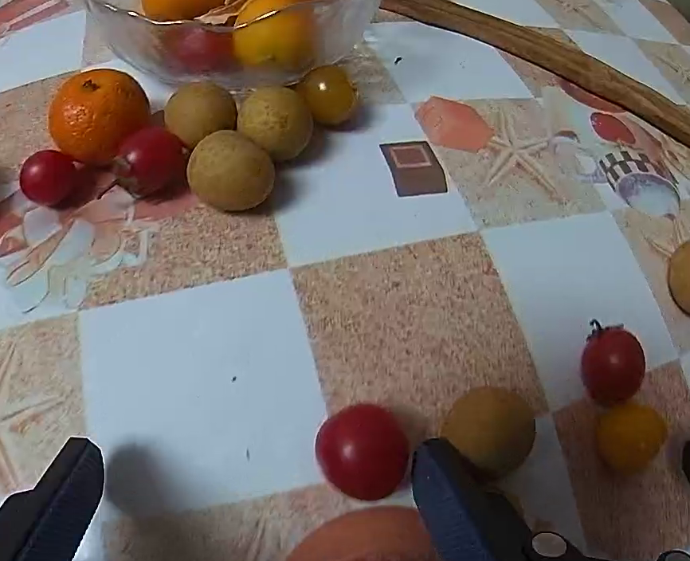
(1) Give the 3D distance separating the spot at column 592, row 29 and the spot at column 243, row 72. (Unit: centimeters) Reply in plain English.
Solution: distance from the spot at column 592, row 29 to the spot at column 243, row 72 is roughly 23.7 cm
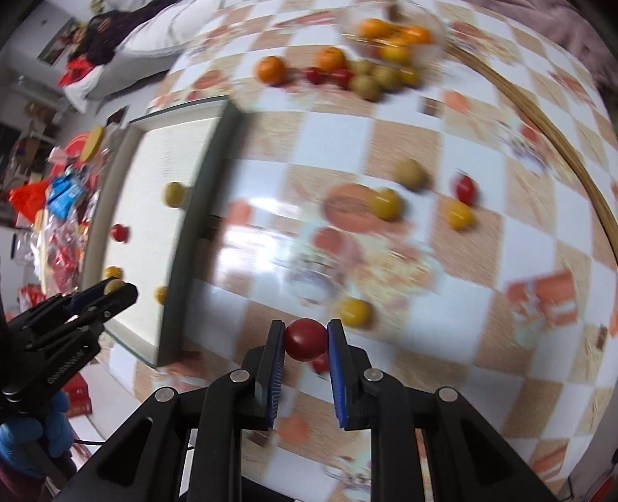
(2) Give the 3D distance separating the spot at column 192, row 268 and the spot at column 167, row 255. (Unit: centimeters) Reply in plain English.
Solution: distance from the spot at column 192, row 268 to the spot at column 167, row 255 is roughly 4.2 cm
